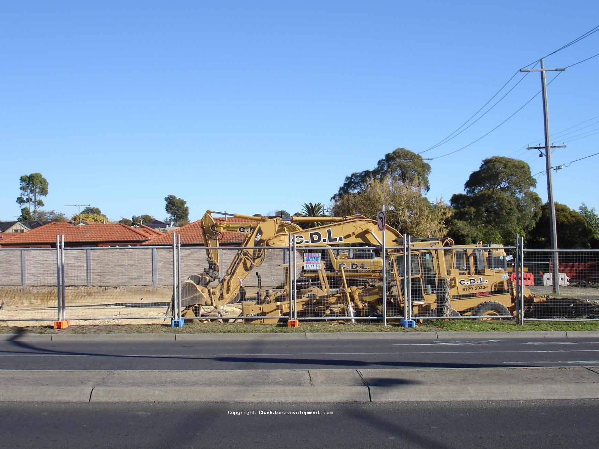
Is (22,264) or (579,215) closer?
(22,264)

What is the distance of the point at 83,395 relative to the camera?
7446 millimetres

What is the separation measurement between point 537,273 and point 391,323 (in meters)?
5.80

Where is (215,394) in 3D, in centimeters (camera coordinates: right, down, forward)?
(-106, 216, 748)

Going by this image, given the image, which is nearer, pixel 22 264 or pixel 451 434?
pixel 451 434

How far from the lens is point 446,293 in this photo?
16633mm

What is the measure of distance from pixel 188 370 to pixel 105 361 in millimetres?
2490

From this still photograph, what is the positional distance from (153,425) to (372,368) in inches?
164

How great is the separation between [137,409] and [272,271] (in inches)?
1100

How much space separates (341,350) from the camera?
41.1 feet

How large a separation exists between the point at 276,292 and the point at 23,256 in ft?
64.7

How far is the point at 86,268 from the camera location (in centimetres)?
3215

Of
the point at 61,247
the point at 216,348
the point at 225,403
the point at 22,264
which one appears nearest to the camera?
the point at 225,403

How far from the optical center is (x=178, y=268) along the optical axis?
16062mm

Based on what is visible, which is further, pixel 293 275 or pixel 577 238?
pixel 577 238

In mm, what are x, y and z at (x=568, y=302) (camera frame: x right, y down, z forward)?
(8238, 2388, 17694)

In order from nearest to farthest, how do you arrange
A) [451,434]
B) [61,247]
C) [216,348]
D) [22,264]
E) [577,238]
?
[451,434], [216,348], [61,247], [22,264], [577,238]

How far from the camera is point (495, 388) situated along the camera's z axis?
7.53 m

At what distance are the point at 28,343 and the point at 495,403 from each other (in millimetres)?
10922

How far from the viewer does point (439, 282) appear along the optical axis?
54.9 ft

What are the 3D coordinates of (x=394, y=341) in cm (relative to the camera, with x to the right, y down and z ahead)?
(233, 285, 1423)

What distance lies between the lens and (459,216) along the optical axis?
53.5 metres

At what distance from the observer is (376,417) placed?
22.4 feet
